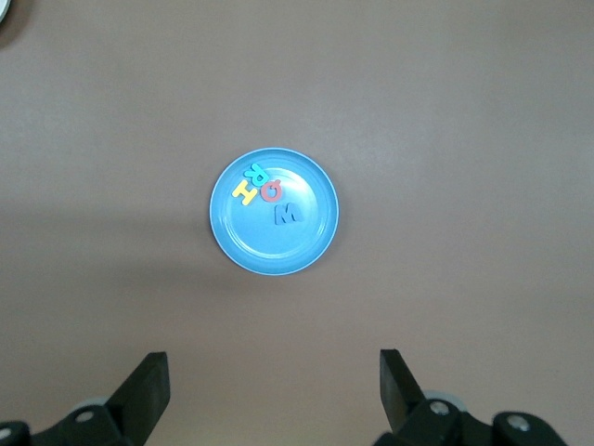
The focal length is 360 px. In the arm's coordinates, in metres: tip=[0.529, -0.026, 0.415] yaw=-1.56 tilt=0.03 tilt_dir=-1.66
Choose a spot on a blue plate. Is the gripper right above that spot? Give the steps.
Blue plate: at (273, 200)
Spot straight below the gripper: (282, 231)
Error right in the picture ≈ -0.013 m
Error up in the picture ≈ 0.050 m
Picture right, in the arm's axes = (cos(yaw), sin(yaw)) = (cos(-1.56), sin(-1.56)) = (0.011, -1.000)
Picture up, in the arm's axes = (-sin(yaw), cos(yaw)) = (1.000, 0.011)
Move = error right * picture right + error up * picture up = -0.013 * (0.011, -1.000) + 0.050 * (1.000, 0.011) = (0.050, 0.014) m
Goal = tip + move = (0.529, -0.026) + (0.050, 0.014) = (0.579, -0.012) m
Length of the move = sqrt(0.050^2 + 0.014^2) = 0.052 m
Lined up (within 0.02 m)? 0.052 >= 0.02, so no
